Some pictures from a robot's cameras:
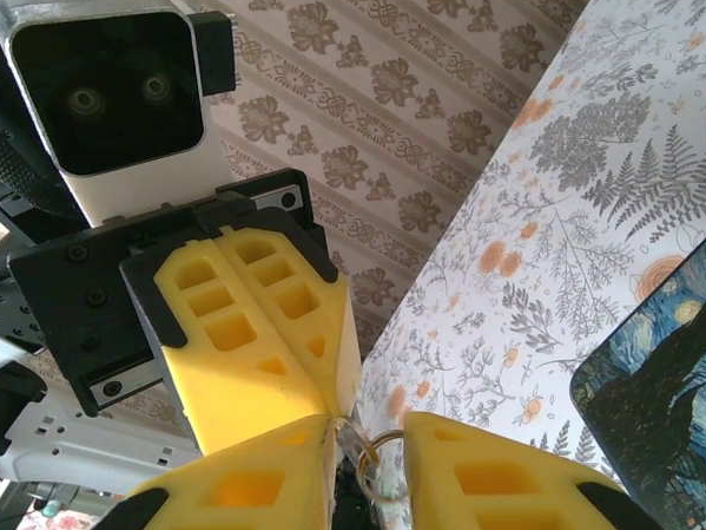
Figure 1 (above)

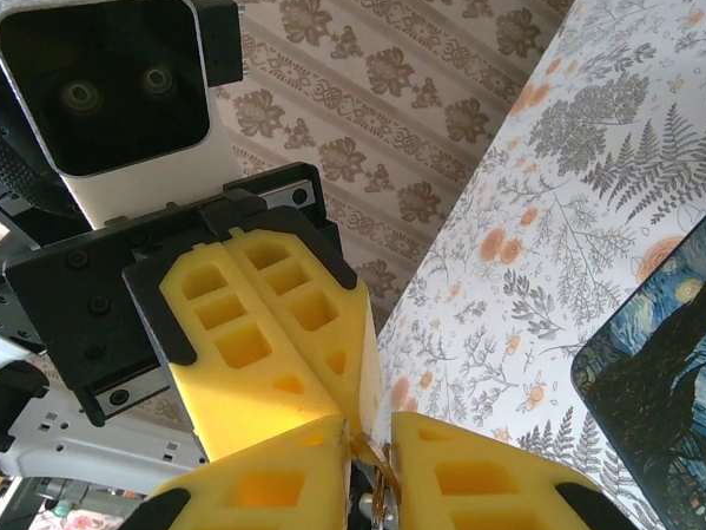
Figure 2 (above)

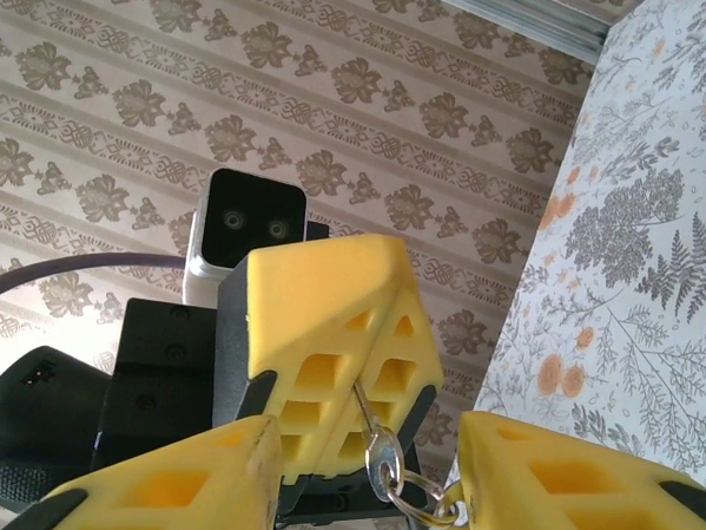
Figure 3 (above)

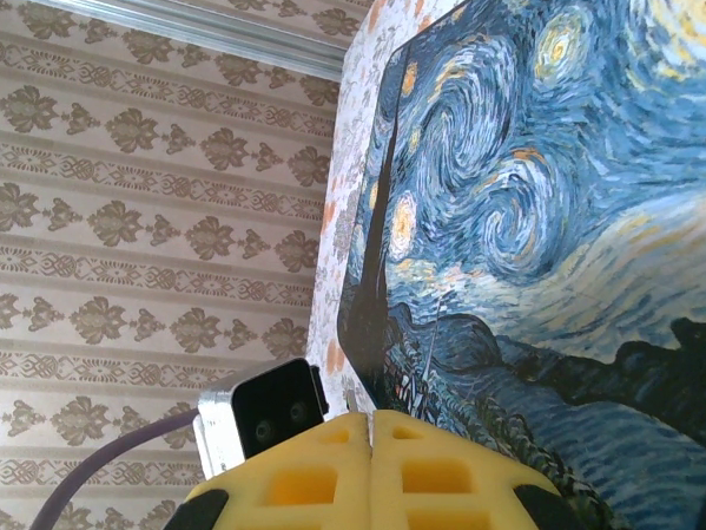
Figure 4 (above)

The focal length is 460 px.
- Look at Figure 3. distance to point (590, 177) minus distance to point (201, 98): -16 centimeters
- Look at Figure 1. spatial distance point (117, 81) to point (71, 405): 40 centimeters
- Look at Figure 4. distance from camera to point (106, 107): 68 centimeters
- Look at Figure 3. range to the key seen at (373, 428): 11 centimeters
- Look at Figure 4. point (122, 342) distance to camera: 67 centimeters
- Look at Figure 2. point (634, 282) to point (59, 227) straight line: 35 centimeters
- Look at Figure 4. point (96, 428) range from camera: 66 centimeters
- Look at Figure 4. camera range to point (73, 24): 68 centimeters
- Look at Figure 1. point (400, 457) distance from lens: 48 centimeters
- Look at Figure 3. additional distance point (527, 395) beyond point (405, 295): 36 centimeters
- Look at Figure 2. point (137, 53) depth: 11 centimeters
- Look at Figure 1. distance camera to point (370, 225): 72 centimeters
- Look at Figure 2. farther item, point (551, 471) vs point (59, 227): Point (59, 227)
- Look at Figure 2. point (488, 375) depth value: 41 centimeters
